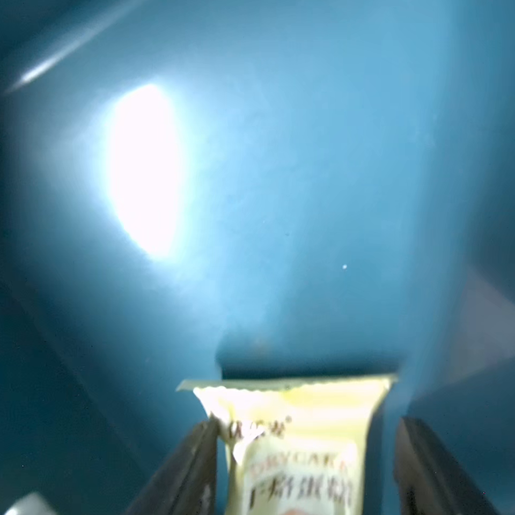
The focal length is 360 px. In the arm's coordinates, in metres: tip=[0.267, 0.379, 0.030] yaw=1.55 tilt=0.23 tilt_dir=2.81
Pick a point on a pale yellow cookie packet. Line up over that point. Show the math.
Pale yellow cookie packet: pixel (293, 424)
Spot straight below the gripper: (299, 445)
Offset right in the image ≈ -0.001 m
Offset up in the image ≈ 0.005 m
Image right, in the arm's axes = (cos(yaw), sin(yaw)) = (cos(1.55), sin(1.55)) = (0.021, 1.000)
Image up, in the arm's axes = (-sin(yaw), cos(yaw)) = (-1.000, 0.021)
Move = offset right · image right + offset up · image up = -0.001 · (0.021, 1.000) + 0.005 · (-1.000, 0.021) = (-0.005, -0.001) m
Goal = tip + move = (0.267, 0.379) + (-0.005, -0.001) = (0.262, 0.378) m
Distance to move = √((-0.005)² + (-0.001)²) = 0.005 m
Lined up to begin with (within 0.02 m)? 0.005 < 0.02, so yes
